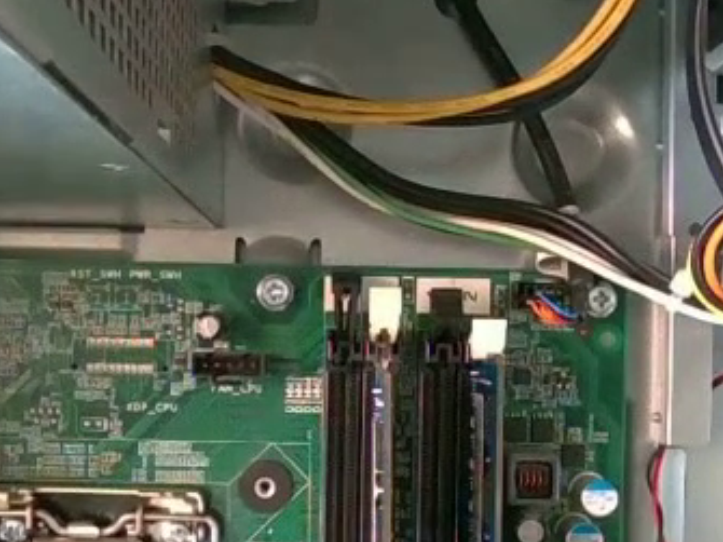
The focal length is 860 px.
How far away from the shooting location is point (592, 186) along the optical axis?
20.5 centimetres

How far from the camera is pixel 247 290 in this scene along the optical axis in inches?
7.51

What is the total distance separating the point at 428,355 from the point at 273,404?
0.037 meters

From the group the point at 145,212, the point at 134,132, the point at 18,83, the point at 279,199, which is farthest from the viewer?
the point at 279,199

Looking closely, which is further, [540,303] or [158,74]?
[540,303]

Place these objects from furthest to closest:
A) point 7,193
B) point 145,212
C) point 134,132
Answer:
point 145,212, point 7,193, point 134,132

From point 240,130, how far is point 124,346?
0.184 ft

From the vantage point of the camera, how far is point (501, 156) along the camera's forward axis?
0.668 feet

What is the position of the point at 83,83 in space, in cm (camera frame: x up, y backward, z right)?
(1.9, -8.8, -2.8)

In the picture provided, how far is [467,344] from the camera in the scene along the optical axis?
17.6cm

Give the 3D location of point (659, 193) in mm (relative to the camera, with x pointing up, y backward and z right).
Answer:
(18, -204, 70)

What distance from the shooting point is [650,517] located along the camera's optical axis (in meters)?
0.198

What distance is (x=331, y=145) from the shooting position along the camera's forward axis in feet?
0.604

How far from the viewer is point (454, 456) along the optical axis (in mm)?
177

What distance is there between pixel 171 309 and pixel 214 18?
0.063 meters

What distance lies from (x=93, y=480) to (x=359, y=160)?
9.1cm

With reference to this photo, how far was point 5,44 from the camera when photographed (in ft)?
0.225

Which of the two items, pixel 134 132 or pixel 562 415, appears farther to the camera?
pixel 562 415

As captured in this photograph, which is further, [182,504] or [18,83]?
[182,504]

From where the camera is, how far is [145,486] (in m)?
0.185

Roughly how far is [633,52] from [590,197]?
36 millimetres

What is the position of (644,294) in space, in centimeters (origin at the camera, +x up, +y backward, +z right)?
(-0.5, -18.4, 6.0)

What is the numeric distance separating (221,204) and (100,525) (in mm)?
77
